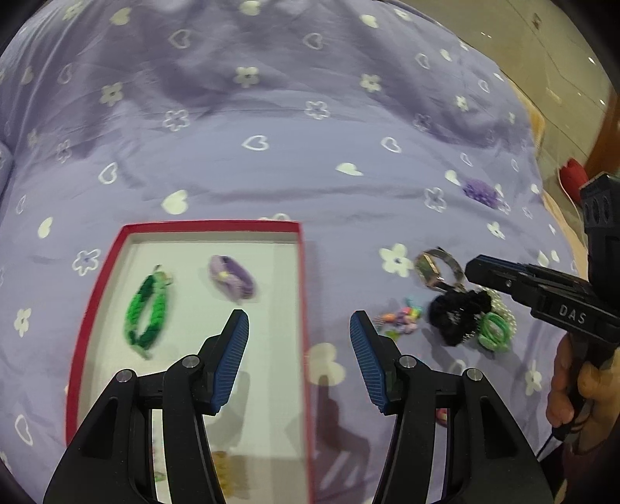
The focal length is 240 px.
How do pixel <348, 205> and pixel <189, 226> compare, which is closer to the camera? pixel <189, 226>
How far is it from pixel <348, 205> over to pixel <419, 163> in mm? about 211 mm
Tell me the distance from the camera to pixel <419, 163>. [mm] about 378 mm
For this image, is pixel <405, 324> less than 500 mm away from the camera? (Y/N) Y
Pixel <339, 176>: less than 680 mm from camera? (Y/N) Y
